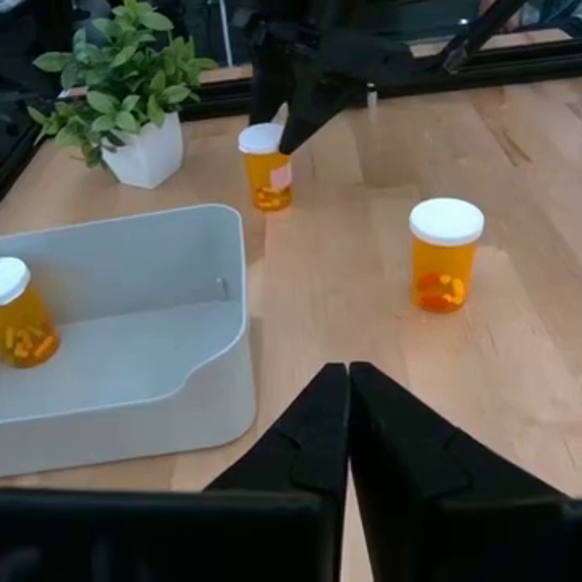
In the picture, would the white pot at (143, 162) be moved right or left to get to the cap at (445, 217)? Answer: right
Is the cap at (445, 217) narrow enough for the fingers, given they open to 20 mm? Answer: no
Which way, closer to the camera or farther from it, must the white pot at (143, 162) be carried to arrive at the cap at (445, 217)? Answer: closer
